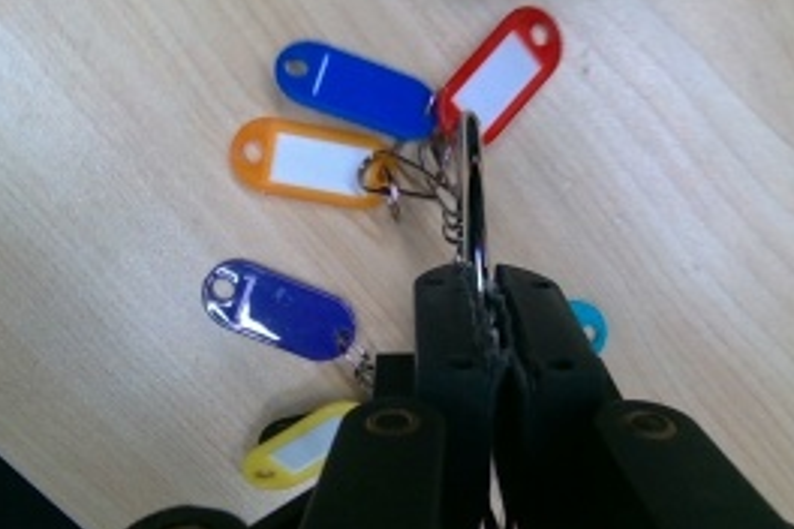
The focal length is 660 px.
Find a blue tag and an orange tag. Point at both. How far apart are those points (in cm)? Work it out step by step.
Blue tag: at (353, 91), depth ≈ 18.4 cm
Orange tag: at (305, 163), depth ≈ 19.1 cm
Gap in the image plane ≈ 2.4 cm
Depth gap = 19.1 - 18.4 = 0.7 cm
Total distance = √(gap in the image plane² + depth gap²) = √(2.4² + 0.7²) = 2.5 cm
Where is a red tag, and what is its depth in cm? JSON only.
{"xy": [503, 73], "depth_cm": 19.2}
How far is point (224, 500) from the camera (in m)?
0.212
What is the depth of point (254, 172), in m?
0.191
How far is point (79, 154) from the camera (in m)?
0.185
